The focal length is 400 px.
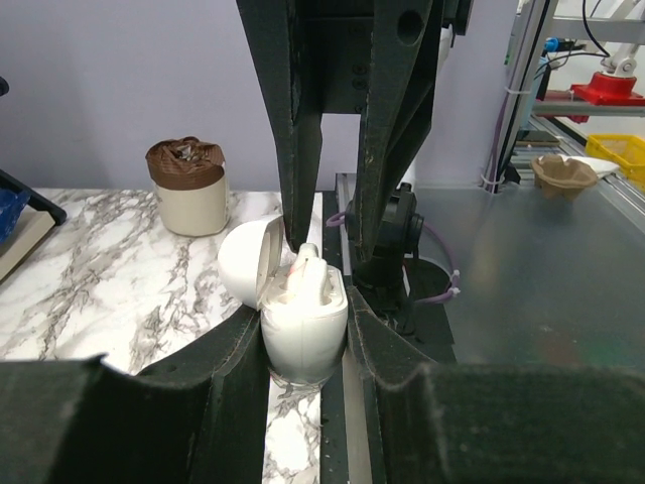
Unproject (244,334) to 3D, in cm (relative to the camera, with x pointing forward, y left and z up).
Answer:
(10.3, 2.1, -2.3)

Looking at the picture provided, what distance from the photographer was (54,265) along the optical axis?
0.56 metres

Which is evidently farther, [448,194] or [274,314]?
[448,194]

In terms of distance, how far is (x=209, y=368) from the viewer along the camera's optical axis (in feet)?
0.26

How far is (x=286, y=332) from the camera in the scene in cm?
11.3

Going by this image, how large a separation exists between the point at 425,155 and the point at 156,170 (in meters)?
0.48

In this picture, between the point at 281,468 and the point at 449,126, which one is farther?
the point at 449,126

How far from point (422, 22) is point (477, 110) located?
0.65 metres

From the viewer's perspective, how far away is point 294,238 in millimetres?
154

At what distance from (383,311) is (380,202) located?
355 mm

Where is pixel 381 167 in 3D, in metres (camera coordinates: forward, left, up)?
(0.143, -0.020, 0.028)

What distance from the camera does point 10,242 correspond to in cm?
54.3

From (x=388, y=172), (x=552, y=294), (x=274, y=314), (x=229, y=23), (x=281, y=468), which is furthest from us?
(x=229, y=23)

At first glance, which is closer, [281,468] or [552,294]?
[281,468]

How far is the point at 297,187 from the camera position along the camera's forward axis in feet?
0.49

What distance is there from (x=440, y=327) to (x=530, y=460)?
0.47 meters

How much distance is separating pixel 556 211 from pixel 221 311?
23.67 inches

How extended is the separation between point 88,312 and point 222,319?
170 millimetres

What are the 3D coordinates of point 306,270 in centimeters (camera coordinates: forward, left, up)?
(12.6, 0.6, -0.8)

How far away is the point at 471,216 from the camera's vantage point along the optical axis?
686 millimetres

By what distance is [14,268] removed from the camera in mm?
551

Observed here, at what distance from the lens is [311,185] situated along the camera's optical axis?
6.69 inches

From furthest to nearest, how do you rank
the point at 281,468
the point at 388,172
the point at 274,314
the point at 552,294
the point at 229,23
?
the point at 229,23
the point at 552,294
the point at 281,468
the point at 388,172
the point at 274,314
